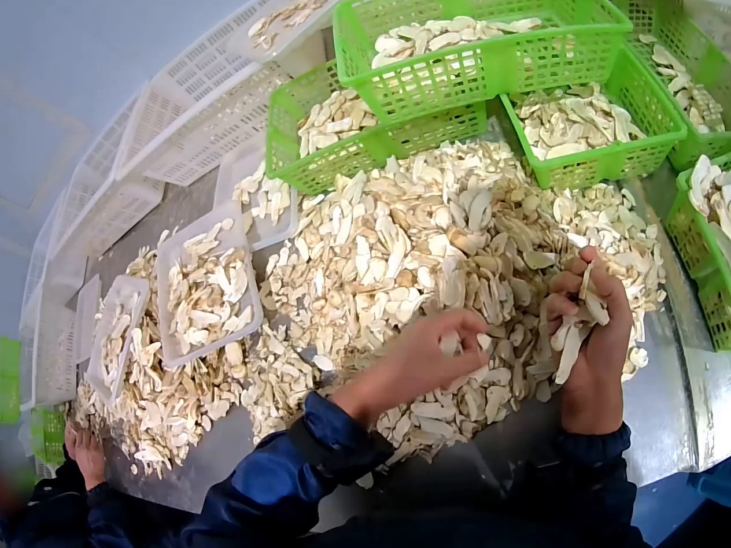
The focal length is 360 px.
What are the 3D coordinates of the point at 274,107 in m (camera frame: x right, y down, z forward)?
(-0.162, -0.300, 0.571)

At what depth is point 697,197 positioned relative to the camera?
0.230 m

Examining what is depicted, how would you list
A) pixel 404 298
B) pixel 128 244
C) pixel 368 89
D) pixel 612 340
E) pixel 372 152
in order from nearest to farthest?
pixel 612 340, pixel 368 89, pixel 404 298, pixel 372 152, pixel 128 244

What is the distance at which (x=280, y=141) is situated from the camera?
565mm

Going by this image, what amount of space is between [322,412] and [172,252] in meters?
0.518

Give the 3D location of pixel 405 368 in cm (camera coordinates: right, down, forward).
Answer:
(3.4, 8.0, 29.1)

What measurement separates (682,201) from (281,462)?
19.82 inches

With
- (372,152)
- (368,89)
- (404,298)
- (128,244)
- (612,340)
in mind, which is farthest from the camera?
(128,244)

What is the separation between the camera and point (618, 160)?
320 millimetres

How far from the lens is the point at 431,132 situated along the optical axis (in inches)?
19.33

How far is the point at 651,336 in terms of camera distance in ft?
1.018

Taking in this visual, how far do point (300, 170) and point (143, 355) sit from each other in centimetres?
43.7

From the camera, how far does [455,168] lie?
0.440 m

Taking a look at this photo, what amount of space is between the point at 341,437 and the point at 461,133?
0.429 meters

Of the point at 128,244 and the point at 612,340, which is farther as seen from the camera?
the point at 128,244

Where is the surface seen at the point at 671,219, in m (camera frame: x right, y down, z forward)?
(0.371, -0.073, 0.307)

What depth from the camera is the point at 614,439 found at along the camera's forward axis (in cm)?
23.6

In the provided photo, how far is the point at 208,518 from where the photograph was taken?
253mm

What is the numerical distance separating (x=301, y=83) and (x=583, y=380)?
627 mm

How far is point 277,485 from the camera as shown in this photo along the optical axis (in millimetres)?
280

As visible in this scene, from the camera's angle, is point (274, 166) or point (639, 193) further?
point (274, 166)

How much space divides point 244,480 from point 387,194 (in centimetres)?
39.0

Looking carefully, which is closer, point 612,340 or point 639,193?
point 612,340
